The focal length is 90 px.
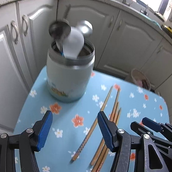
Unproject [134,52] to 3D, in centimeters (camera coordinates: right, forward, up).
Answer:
(46.2, 74.9, 31.6)

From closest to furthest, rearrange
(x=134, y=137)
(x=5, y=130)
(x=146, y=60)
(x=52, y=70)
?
(x=134, y=137) → (x=52, y=70) → (x=5, y=130) → (x=146, y=60)

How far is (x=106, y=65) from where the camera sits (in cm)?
95.0

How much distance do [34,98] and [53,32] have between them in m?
0.166

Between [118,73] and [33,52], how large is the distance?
2.798 feet

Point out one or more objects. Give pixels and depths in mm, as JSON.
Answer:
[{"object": "blue flowered table", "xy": [69, 113], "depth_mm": 216}, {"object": "white utensil holder", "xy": [69, 76], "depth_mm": 158}, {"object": "white spoon", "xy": [74, 42], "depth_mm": 167}, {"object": "dark metal spoon", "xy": [59, 30], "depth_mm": 141}]

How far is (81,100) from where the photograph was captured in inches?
9.59

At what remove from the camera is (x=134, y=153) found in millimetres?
189

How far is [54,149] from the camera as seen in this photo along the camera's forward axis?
0.159 metres

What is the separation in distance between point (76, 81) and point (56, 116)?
0.327 ft

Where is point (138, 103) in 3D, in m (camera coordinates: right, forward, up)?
(0.190, 0.292, -0.057)

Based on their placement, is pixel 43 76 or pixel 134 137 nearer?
pixel 134 137

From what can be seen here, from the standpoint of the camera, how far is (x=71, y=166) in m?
0.143

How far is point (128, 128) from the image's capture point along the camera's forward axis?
0.229m

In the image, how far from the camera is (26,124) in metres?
0.171

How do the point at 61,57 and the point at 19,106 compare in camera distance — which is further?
the point at 19,106

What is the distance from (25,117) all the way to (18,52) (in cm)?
30.9

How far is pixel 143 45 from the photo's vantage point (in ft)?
2.172
